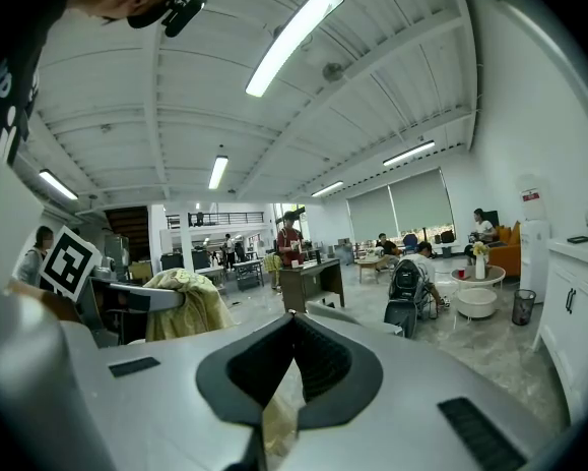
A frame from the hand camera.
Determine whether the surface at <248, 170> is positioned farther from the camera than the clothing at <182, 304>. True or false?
true
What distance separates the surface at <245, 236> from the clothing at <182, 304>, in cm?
The estimated distance from the clothing at <182, 304> to the surface at <245, 236> is 481.8cm.
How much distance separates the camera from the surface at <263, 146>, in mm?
Along the camera's viewing axis, the surface at <263, 146> is 2532mm out.
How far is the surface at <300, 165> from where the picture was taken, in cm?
Relative to the camera, the surface at <300, 165> sits at a depth of 340.8cm.
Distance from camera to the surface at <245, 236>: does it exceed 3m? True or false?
true
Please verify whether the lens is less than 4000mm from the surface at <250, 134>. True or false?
true
